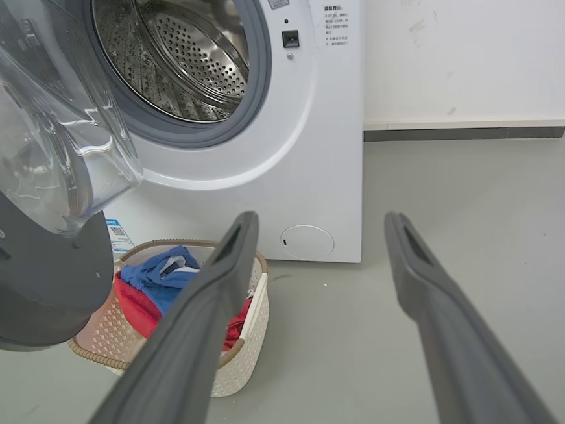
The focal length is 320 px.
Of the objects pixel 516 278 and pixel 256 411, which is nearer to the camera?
pixel 256 411

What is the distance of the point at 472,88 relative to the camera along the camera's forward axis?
0.94 metres

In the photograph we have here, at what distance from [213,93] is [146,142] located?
374mm

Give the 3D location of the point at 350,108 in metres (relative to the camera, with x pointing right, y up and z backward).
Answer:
(0.099, 0.152, -0.459)

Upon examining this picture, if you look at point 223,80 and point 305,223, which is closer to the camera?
point 305,223

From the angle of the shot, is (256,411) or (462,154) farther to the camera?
(462,154)

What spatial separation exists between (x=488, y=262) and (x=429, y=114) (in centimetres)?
56.1

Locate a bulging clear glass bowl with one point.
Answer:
(32, 115)

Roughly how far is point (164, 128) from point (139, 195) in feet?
0.52

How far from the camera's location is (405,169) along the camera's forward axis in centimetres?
97.6

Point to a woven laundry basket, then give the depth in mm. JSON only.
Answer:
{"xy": [239, 356], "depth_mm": 484}

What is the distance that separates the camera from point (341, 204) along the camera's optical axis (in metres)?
0.59

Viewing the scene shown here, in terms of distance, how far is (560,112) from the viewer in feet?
3.05

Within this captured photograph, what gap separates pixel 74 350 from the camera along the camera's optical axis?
49.3 cm

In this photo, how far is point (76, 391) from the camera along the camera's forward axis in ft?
2.02

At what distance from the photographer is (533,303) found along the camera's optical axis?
1.913 ft

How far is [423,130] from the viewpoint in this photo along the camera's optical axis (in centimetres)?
105.1

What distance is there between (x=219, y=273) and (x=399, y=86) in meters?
1.06

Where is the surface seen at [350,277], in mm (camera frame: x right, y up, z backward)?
(151, -145, -705)
